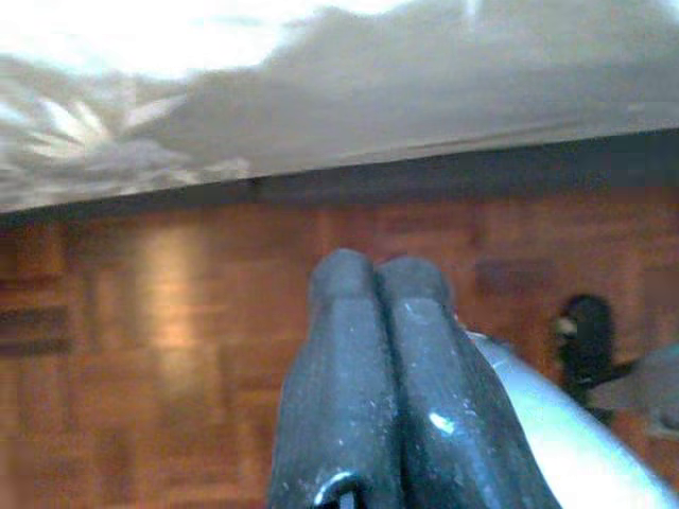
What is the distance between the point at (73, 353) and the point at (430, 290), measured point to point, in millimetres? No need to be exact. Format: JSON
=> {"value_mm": 826}
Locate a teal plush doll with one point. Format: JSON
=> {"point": null}
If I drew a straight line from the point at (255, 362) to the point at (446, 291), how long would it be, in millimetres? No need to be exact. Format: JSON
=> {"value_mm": 667}
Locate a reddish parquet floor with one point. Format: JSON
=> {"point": [159, 349]}
